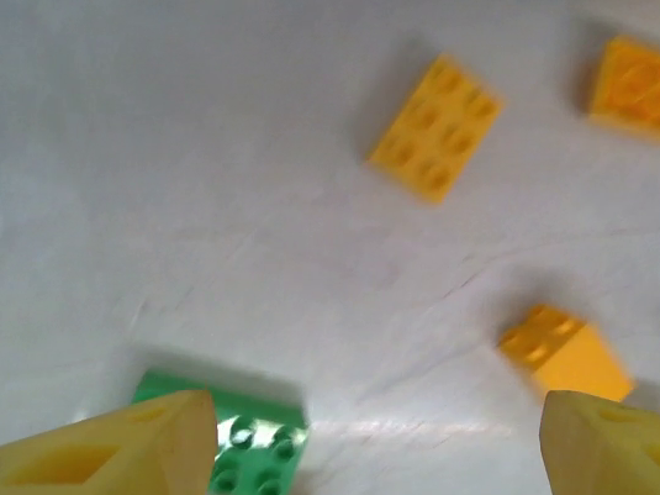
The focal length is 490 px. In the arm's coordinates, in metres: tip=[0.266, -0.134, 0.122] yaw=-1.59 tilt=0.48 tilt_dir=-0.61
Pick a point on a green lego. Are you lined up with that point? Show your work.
Green lego: pixel (263, 435)
Where the gripper would land: (305, 306)
Offset right in the picture ≈ -0.018 m
Offset up in the picture ≈ -0.042 m
Picture right, in the arm's axes = (cos(yaw), sin(yaw)) = (cos(-1.59), sin(-1.59)) = (-0.019, -1.000)
Picture up, in the arm's axes = (-sin(yaw), cos(yaw)) = (1.000, -0.019)
Move = offset right * picture right + offset up * picture up = -0.018 * (-0.019, -1.000) + (-0.042) * (1.000, -0.019) = (-0.042, 0.019) m
Target = tip + move = (0.266, -0.134) + (-0.042, 0.019) = (0.224, -0.115) m
Length of the move = sqrt((-0.042)^2 + 0.019^2) = 0.046 m
Lined up (within 0.02 m)? 0.046 >= 0.02, so no
